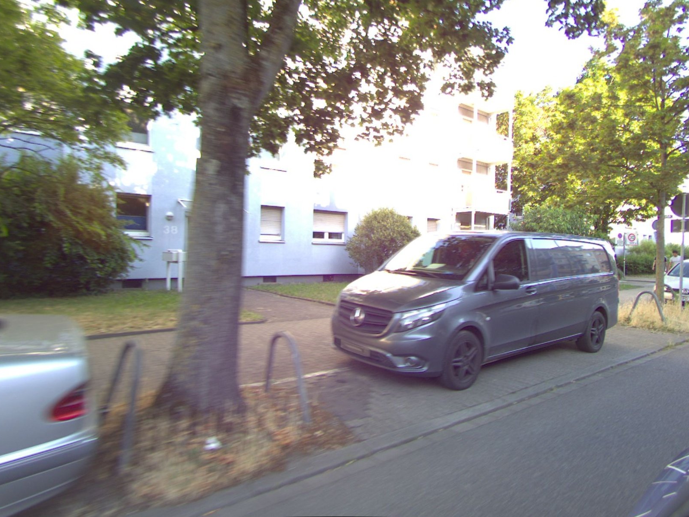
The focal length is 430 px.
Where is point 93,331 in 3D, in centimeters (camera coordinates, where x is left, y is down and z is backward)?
(405, 113, -684)

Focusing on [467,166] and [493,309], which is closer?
[493,309]

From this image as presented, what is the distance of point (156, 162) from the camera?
13.7 m

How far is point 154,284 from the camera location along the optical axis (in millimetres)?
14137

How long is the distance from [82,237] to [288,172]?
8353 mm

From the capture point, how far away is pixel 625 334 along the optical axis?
27.3 feet

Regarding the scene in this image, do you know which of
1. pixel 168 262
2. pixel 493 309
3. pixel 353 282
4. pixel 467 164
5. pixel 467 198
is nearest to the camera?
pixel 493 309

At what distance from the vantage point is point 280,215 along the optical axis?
17.2m

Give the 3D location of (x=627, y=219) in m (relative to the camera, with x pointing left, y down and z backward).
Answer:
(-21.37, -2.81, -32.61)

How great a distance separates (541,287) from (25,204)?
10.9 m

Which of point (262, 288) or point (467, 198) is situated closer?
point (262, 288)

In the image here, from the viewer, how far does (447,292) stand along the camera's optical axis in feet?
16.0

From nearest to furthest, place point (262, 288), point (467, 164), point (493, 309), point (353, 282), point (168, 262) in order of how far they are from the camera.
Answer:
point (493, 309), point (353, 282), point (168, 262), point (262, 288), point (467, 164)

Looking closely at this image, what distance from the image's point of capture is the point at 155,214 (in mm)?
13971

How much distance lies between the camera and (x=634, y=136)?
876 cm

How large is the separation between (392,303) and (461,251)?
8.14 ft

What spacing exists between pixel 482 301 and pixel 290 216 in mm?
12851

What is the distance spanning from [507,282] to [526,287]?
1.98 feet

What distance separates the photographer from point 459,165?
22811 mm

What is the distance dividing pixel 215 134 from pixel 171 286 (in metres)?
12.2

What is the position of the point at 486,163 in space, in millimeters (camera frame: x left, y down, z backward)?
(-8034, -5136, -24259)

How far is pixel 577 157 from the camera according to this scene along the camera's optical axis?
9.81m

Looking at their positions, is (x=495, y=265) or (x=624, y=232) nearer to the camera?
(x=495, y=265)
